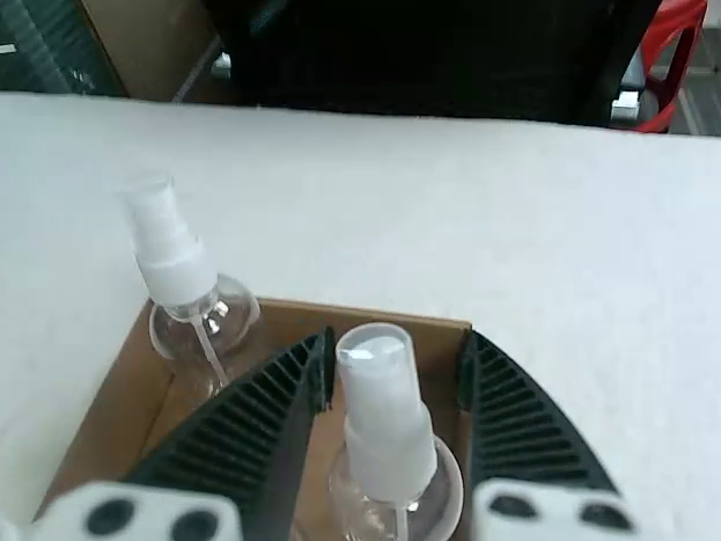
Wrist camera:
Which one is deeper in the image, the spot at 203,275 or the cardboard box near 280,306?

the cardboard box near 280,306

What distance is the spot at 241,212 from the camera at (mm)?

358 millimetres

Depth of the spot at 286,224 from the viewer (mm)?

348 millimetres

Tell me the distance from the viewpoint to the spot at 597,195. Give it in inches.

13.4 inches

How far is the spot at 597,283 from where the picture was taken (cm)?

29.9 centimetres

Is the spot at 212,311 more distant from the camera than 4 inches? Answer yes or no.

yes

